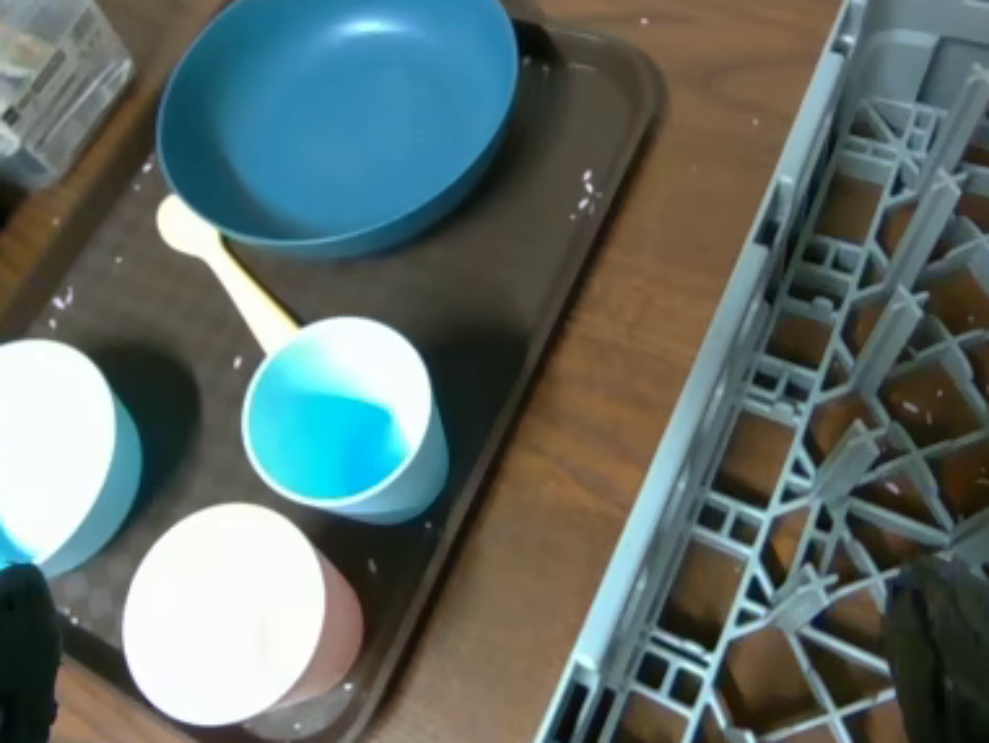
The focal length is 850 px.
Question: What's the approach-axis offset to the pink cup from the fingertips in centimetres? Leave out the unit.
Answer: 16.0

Question: Depth estimate for the black tray at <471, 289>, please. Give it in centimetres. Leave out the unit.
Answer: 43.6

Question: Is the target, the pink cup, left or right of where the fingers are?
Answer: left

Question: Determine the axial distance between the fingertips and the bowl at <14, 471>. Give it in centimetres. Leave out the unit.
Answer: 29.9

